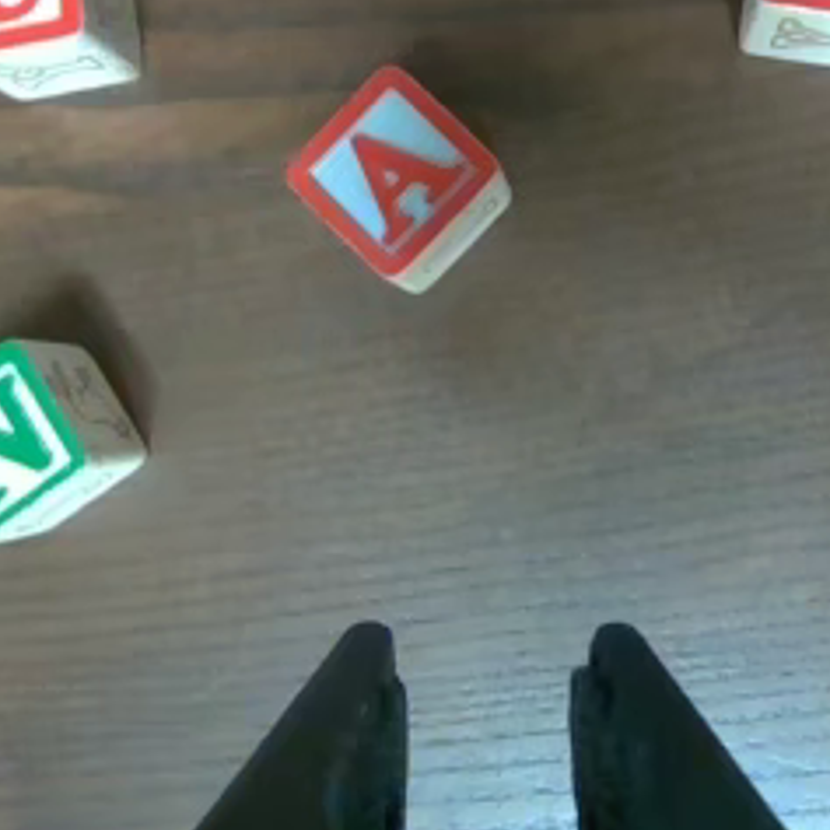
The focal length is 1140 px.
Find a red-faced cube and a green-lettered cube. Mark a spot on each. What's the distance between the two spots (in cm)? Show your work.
Red-faced cube: at (393, 176), depth ≈ 20.7 cm
Green-lettered cube: at (22, 443), depth ≈ 21.0 cm
Difference across the image ≈ 8.5 cm
Depth difference = 21.0 - 20.7 = 0.3 cm
Distance = √(difference across the image² + depth difference²) = √(8.5² + 0.3²) = 8.5 cm
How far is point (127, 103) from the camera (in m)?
0.247
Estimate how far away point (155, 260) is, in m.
0.242
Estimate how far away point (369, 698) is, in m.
0.085
